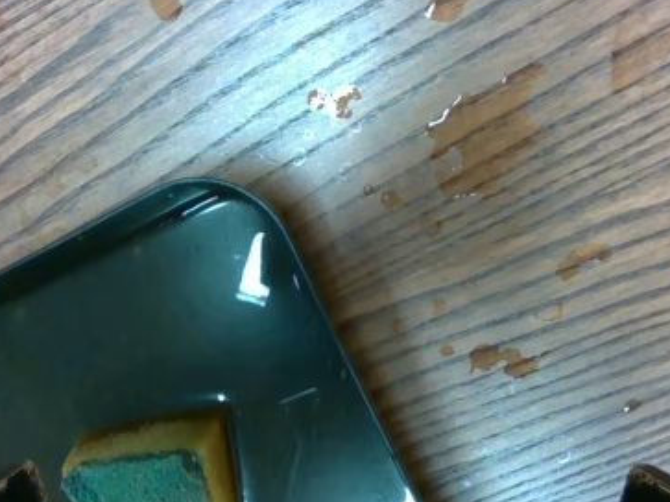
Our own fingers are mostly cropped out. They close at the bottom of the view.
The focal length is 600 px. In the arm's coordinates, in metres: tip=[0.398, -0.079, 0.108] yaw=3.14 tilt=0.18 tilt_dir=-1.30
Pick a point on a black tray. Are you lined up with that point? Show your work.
Black tray: at (21, 390)
Where the gripper would land: (346, 292)
Gap right in the image ≈ -0.121 m
Gap up in the image ≈ -0.040 m
Image right, in the arm's axes = (cos(yaw), sin(yaw)) = (cos(3.14), sin(3.14)) = (-1.000, 0.002)
Image up, in the arm's axes = (-sin(yaw), cos(yaw)) = (-0.002, -1.000)
Move = gap right × image right + gap up × image up = -0.121 × (-1.000, 0.002) + (-0.040) × (-0.002, -1.000) = (0.121, 0.040) m
Goal = tip + move = (0.398, -0.079) + (0.121, 0.040) = (0.519, -0.039) m
Distance to move = √(0.121² + 0.040²) = 0.127 m
Lined up (within 0.02 m)? 0.127 ≥ 0.02, so no
